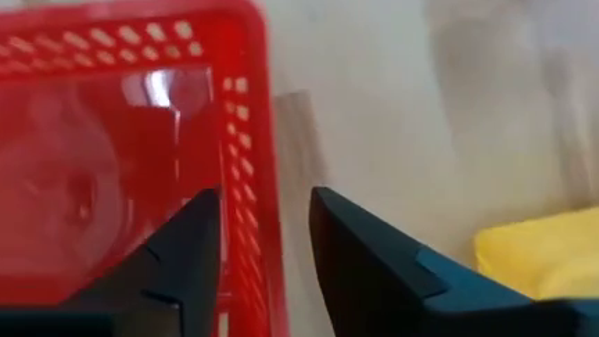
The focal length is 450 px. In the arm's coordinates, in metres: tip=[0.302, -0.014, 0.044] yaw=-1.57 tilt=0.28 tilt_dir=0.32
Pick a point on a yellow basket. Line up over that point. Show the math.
Yellow basket: pixel (598, 251)
Going straight down, the gripper lands at: (278, 216)
Error right in the image ≈ 0.083 m
Error up in the image ≈ -0.011 m
Image right, in the arm's axes = (cos(yaw), sin(yaw)) = (cos(-1.57), sin(-1.57)) = (0.001, -1.000)
Image up, in the arm's axes = (-sin(yaw), cos(yaw)) = (1.000, 0.001)
Move = error right × image right + error up × image up = 0.083 × (0.001, -1.000) + (-0.011) × (1.000, 0.001) = (-0.011, -0.083) m
New position = tip + move = (0.302, -0.014) + (-0.011, -0.083) = (0.291, -0.097) m
Length of the move = √((-0.011)² + (-0.083)²) = 0.084 m
Lined up before the move (within 0.02 m)? 0.084 ≥ 0.02, so no
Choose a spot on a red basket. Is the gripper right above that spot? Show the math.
Red basket: pixel (11, 133)
Going straight down, the gripper lands at: (278, 216)
Error right in the image ≈ -0.093 m
Error up in the image ≈ 0.016 m
Image right, in the arm's axes = (cos(yaw), sin(yaw)) = (cos(-1.57), sin(-1.57)) = (0.001, -1.000)
Image up, in the arm's axes = (-sin(yaw), cos(yaw)) = (1.000, 0.001)
Move = error right × image right + error up × image up = -0.093 × (0.001, -1.000) + 0.016 × (1.000, 0.001) = (0.016, 0.093) m
New position = tip + move = (0.302, -0.014) + (0.016, 0.093) = (0.318, 0.079) m
Length of the move = √(0.016² + 0.093²) = 0.094 m
Lined up (within 0.02 m)? 0.094 ≥ 0.02, so no
